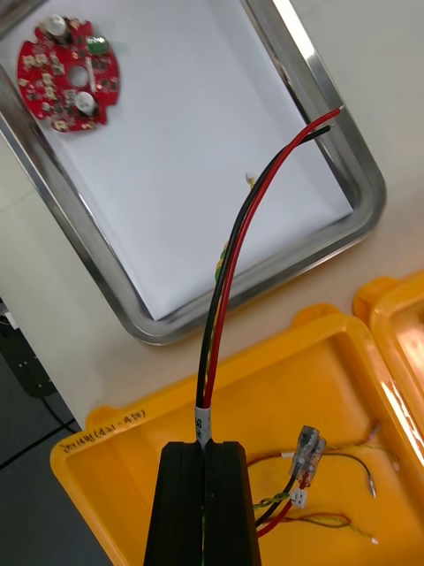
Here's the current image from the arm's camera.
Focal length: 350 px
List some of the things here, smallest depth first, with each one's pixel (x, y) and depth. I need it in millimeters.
1. yellow plastic tray: [392, 309]; 260 mm
2. metal tray: [299, 66]; 281 mm
3. red circuit board: [45, 65]; 304 mm
4. white paper sheet: [202, 105]; 309 mm
5. yellow plastic tray: [328, 372]; 341 mm

